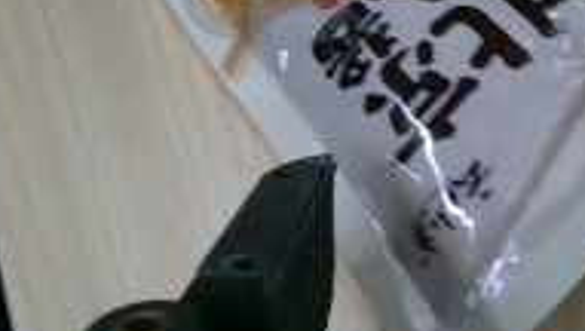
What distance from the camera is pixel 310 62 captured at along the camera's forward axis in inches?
5.28

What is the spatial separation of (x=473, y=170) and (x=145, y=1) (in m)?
0.101

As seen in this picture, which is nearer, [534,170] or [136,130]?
[534,170]

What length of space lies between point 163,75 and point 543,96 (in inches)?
3.54

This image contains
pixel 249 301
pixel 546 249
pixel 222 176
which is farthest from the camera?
pixel 222 176

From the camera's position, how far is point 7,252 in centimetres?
16.1

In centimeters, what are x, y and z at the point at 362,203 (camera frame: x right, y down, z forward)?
(1.3, 0.7, 12.3)

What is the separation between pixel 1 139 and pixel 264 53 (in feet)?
0.238

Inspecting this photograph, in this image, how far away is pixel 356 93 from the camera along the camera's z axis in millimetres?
125

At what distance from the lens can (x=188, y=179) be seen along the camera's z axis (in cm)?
14.7

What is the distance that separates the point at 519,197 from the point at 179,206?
0.072 metres

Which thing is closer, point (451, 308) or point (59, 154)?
point (451, 308)

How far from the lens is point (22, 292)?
0.155m

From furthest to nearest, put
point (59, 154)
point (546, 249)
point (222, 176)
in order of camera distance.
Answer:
point (59, 154) → point (222, 176) → point (546, 249)

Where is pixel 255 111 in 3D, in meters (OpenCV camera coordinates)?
(-0.007, -0.011, 0.144)

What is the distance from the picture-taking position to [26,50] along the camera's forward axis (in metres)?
0.184

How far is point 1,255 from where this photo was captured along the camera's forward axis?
16.1cm

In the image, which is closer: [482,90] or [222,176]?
[482,90]

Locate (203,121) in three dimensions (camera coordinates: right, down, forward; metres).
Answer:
(-0.018, -0.010, 0.152)

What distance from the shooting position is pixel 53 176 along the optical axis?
0.164m

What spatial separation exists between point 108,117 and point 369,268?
0.249ft

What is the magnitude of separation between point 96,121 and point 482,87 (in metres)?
0.093

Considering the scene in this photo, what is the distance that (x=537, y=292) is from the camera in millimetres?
104
